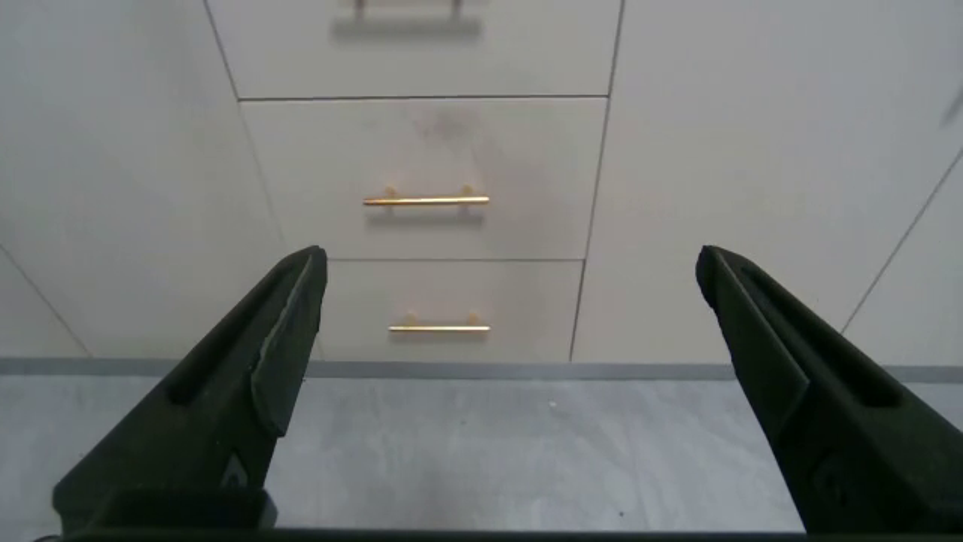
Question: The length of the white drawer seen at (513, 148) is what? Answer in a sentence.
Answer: The length of the white drawer seen at (513, 148) is about 40.7cm.

